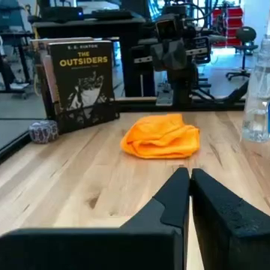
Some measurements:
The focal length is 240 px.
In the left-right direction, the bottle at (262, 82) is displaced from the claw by 6.3 in right.
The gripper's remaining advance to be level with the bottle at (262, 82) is 14.1 in.
